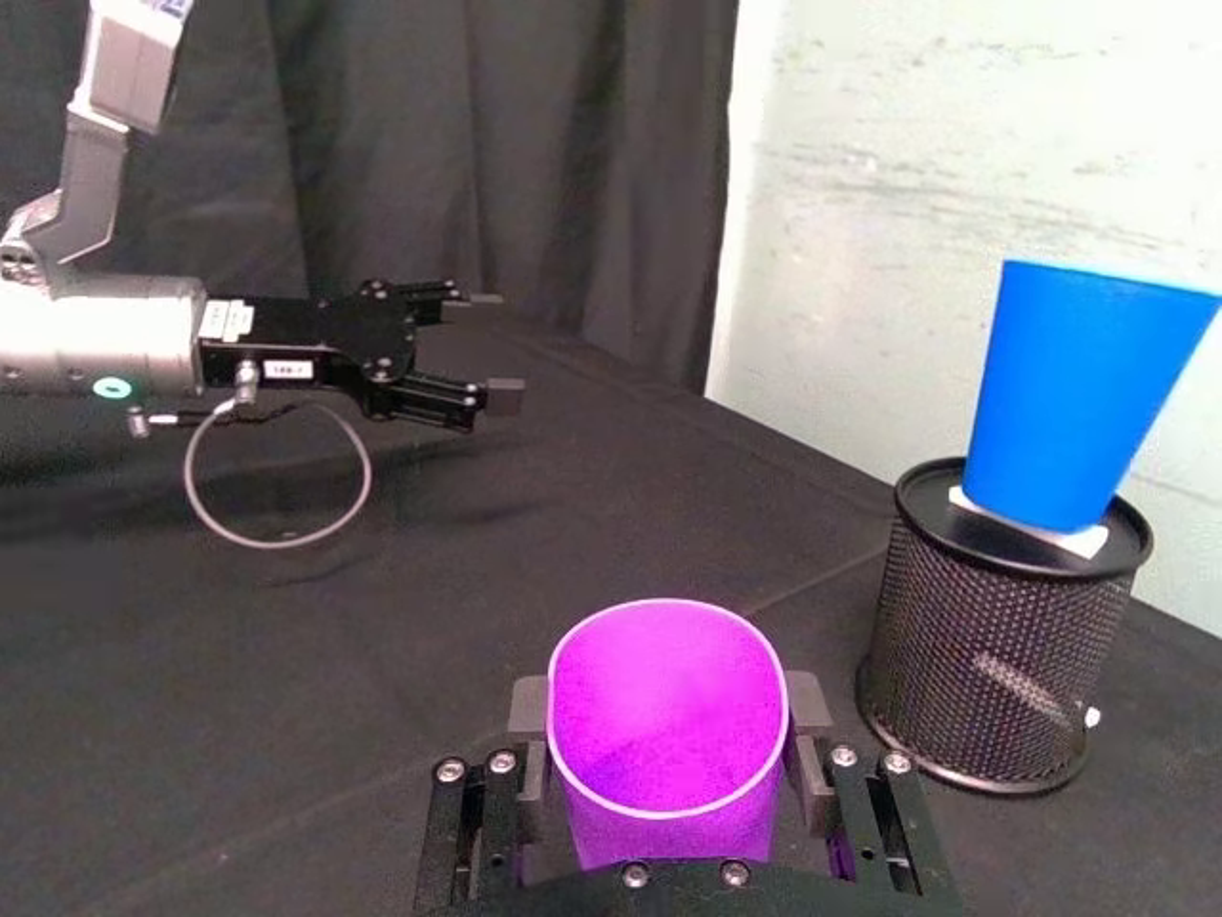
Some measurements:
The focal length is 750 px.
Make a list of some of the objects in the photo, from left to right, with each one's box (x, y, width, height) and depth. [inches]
- black mesh pencil holder: [857, 458, 296, 337], 9.8 in
- blue cup: [964, 262, 256, 271], 8.9 in

